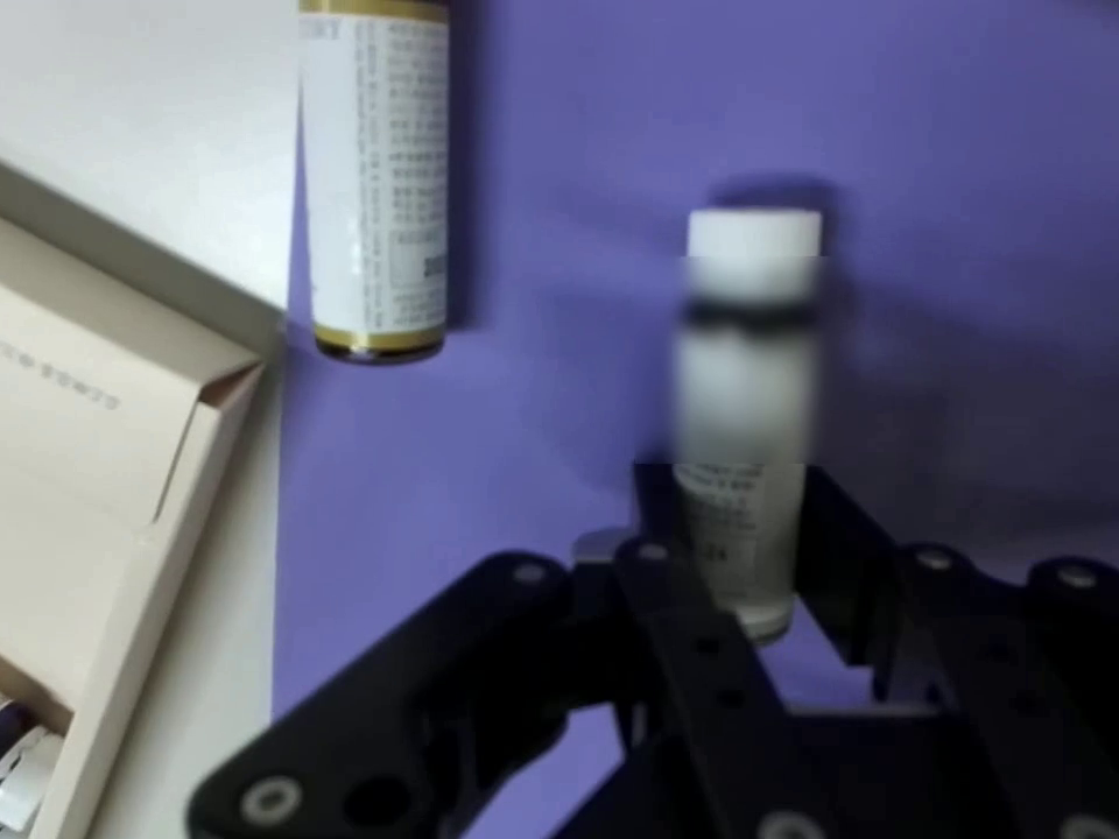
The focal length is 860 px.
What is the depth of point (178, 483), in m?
0.156
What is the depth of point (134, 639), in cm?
18.7
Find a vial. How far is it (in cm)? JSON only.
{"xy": [373, 42], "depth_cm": 13.3}
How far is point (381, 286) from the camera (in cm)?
14.4
